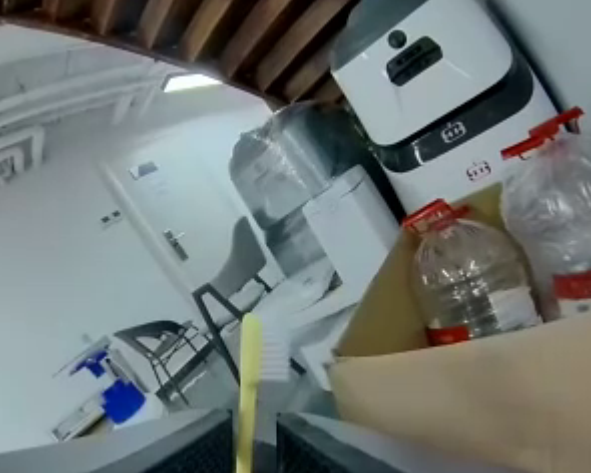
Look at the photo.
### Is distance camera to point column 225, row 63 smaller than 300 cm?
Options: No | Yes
Yes

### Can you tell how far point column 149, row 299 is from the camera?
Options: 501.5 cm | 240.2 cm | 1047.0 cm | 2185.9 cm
240.2 cm

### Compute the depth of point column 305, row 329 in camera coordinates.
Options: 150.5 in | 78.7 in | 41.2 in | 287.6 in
41.2 in

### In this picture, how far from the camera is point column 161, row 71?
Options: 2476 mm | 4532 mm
2476 mm

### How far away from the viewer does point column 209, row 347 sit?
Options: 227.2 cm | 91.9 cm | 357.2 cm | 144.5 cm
227.2 cm

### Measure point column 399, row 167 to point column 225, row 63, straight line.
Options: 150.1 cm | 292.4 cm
150.1 cm

